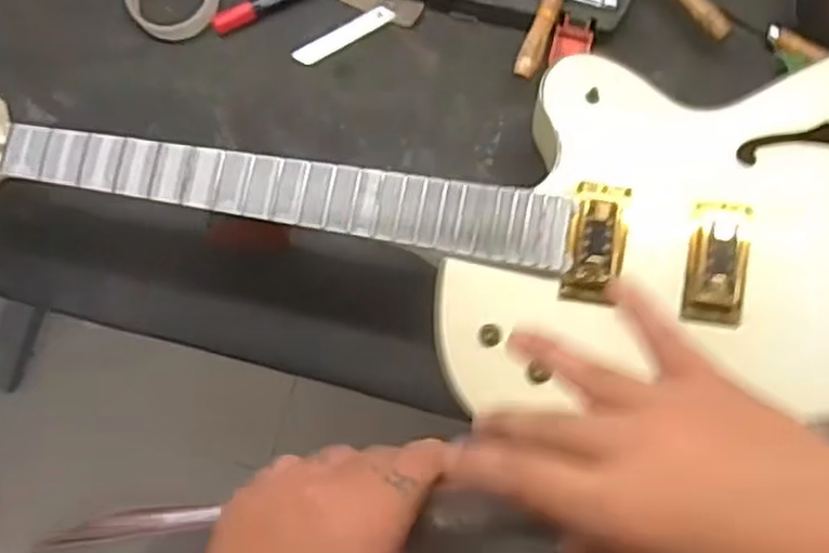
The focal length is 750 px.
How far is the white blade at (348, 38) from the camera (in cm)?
73.0
